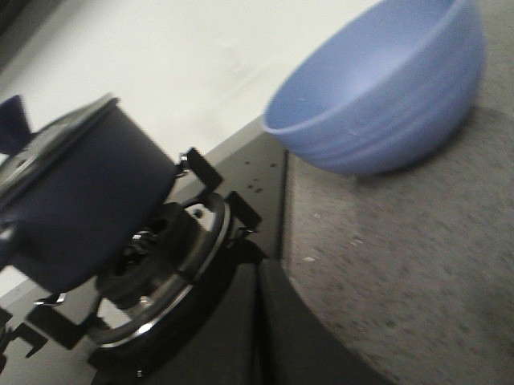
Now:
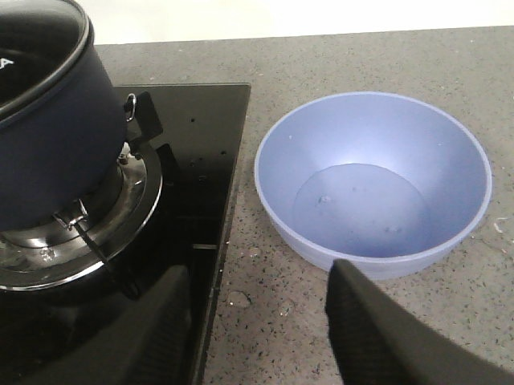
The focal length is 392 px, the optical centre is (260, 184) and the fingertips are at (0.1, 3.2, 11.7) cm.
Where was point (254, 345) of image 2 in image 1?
[332, 281]
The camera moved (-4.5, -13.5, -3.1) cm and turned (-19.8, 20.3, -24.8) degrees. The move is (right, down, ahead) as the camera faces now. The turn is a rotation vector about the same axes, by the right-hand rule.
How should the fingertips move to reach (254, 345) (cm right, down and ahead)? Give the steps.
In image 1: (332, 281)
Lens distortion: small
Without the rotation = (332, 281) rotated by (19.8, -20.3, 24.8) degrees = (177, 137)
Parallax in y = 137 - 345 = -208 px
Pixels from centre = 137 - 184 = -47 px
Depth = (focal length · move down - pixels from centre · move ahead) / parallax = (392 · (-13.5) - (-47) · (-3.1)) / (-208) = (-5292 - 145.7) / (-208) = -5437.7 / (-208) = 26.1 cm
Right of the camera = (x - centre x) · depth / focal length = (254 - 260) · 26.1 / 392 = -0.4 cm
Down from the camera = (y - centre y) · depth / focal length = (345 - 184) · 26.1 / 392 = 10.7 cm
Offset = (right, down, depth) - fingertips = (-0.4, 10.7, 26.1) - (0.1, 3.2, 11.7) = (-0.5, 7.5, 14.4) cm
Is that point where the fingertips would close? no
